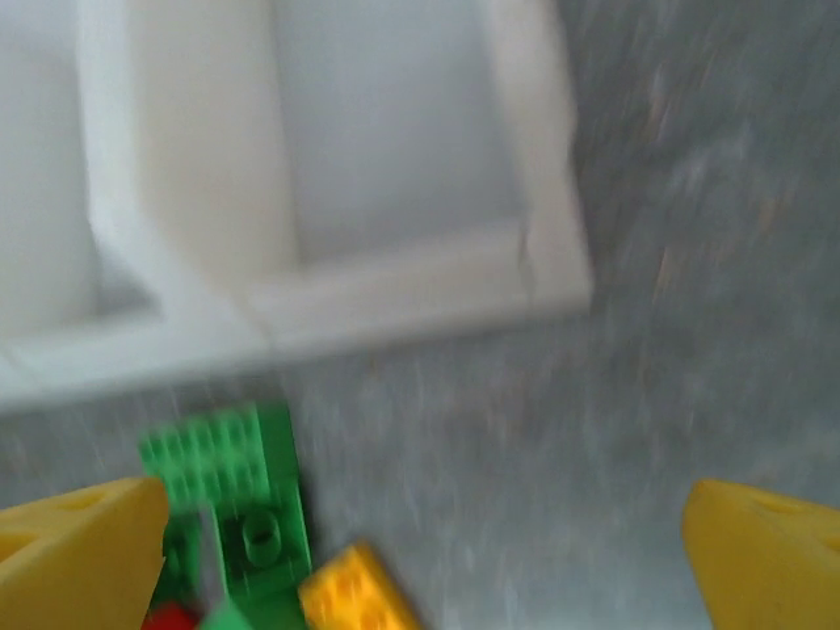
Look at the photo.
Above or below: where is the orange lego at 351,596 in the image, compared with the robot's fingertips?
The orange lego at 351,596 appears below the robot's fingertips in the image.
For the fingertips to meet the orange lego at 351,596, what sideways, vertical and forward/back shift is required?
That's 2.7 centimetres to the left, 10.1 centimetres down and 5.2 centimetres forward.
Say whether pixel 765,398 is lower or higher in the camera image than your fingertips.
Pixel 765,398 is higher in the camera image.
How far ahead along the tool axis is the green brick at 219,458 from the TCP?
Still 8.5 centimetres.
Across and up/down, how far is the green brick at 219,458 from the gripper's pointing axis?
The alignment correction needed for the green brick at 219,458 in the gripper's frame is 8.1 centimetres to the left and 6.6 centimetres down.
